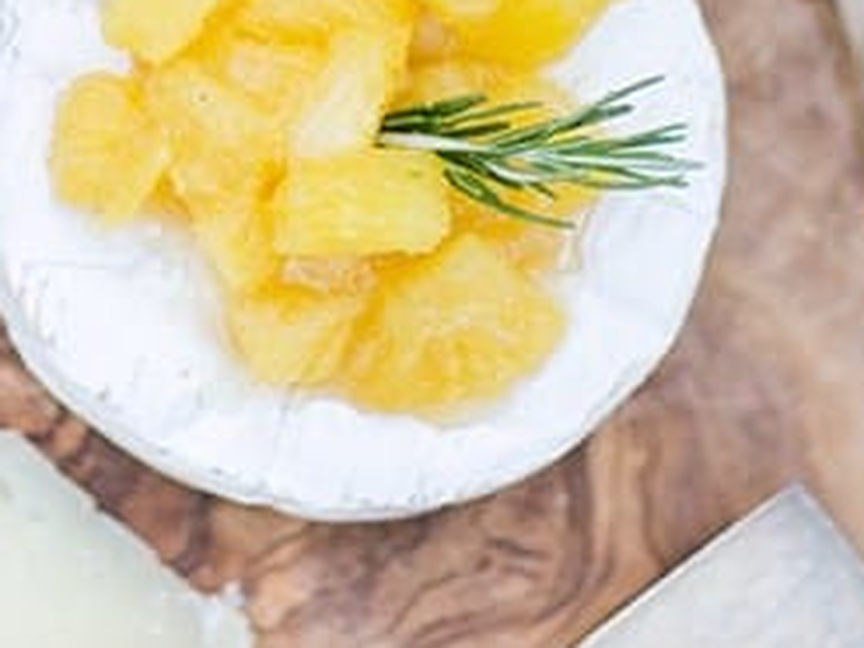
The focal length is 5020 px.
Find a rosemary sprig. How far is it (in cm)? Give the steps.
Pixel: (536, 148)
Edges: (379, 134), (690, 166)
Apparent span = sqrt((690 - 379)**2 + (166 - 134)**2) = 313 px
Real span ~ 5.0 cm
Depth = focal length * real span / apparent span = 5020 * 5.0 / 313 = 80.2 cm
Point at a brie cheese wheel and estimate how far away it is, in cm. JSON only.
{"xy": [162, 278], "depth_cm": 81.4}
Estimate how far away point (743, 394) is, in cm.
84.8
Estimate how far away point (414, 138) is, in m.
0.80
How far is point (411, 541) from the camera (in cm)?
83.8
